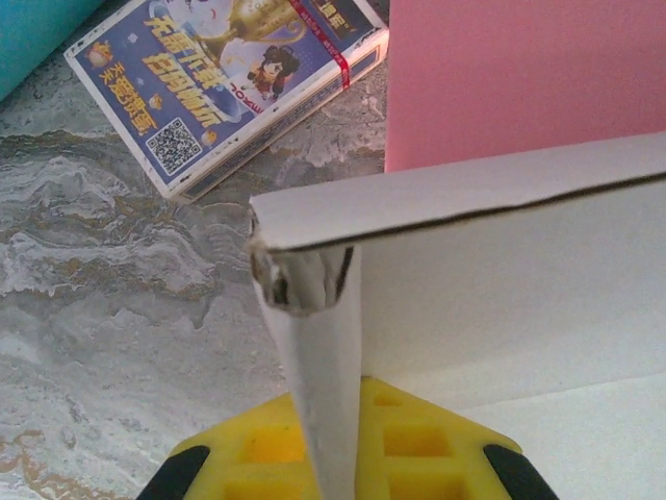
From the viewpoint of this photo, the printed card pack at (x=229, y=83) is 12.8cm away.
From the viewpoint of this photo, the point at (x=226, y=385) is 14.5cm away.
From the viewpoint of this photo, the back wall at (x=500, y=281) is 10.1cm away.
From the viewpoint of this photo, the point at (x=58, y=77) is 15.0cm away.
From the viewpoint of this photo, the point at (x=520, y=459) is 5.9cm away.
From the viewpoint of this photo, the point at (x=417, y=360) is 10.7cm away.
